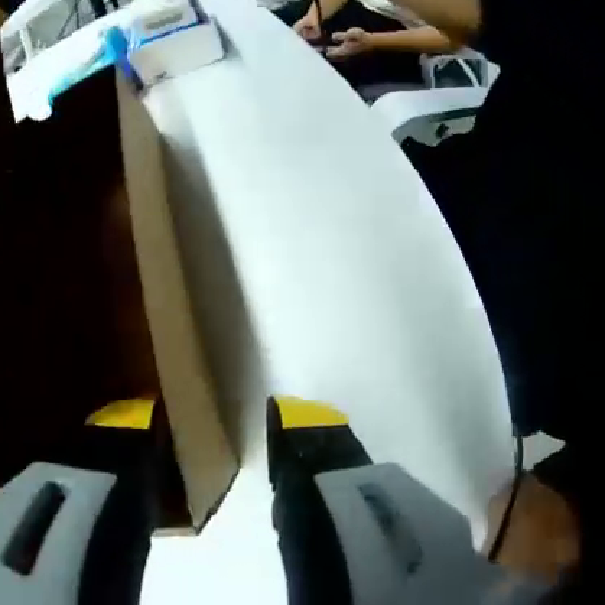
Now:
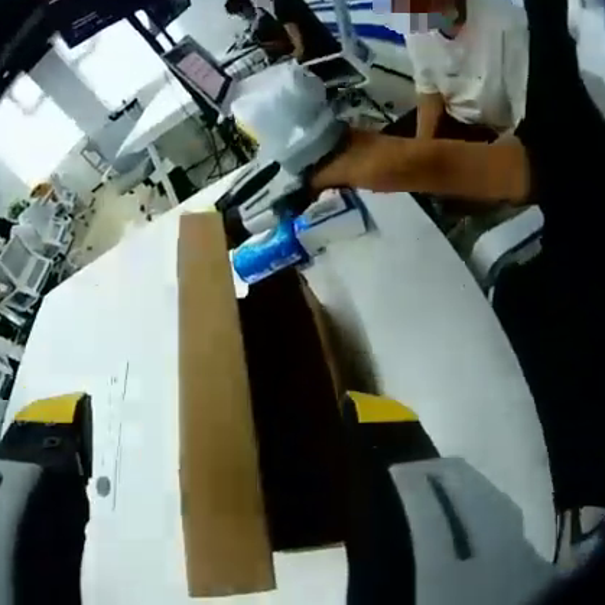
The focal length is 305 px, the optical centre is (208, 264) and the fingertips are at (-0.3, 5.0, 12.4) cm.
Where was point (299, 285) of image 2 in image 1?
[117, 97]
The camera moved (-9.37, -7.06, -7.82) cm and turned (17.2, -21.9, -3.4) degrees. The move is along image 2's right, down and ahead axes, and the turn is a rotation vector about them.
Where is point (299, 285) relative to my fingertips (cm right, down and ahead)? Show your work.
In image 1: (117, 97)
Lens distortion: too large to triangulate
Estimated depth: about 31.9 cm
Right of the camera: about 9.8 cm
Down from the camera: about 2.3 cm
Offset = (right, down, depth) - fingertips = (9.8, 2.3, 31.9) - (-0.3, 5.0, 12.4) = (10.1, -2.7, 19.5) cm
Would the fingertips close on that exact spot? no
